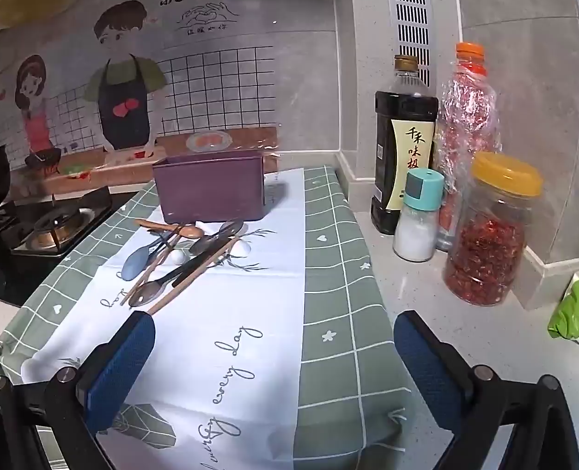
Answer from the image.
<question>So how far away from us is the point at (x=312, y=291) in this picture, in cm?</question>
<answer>32.1cm</answer>
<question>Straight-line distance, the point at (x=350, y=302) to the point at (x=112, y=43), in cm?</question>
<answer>78.9cm</answer>
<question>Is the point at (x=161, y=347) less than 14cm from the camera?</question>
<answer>no</answer>
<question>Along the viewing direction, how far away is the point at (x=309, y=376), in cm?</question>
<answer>21.7cm</answer>
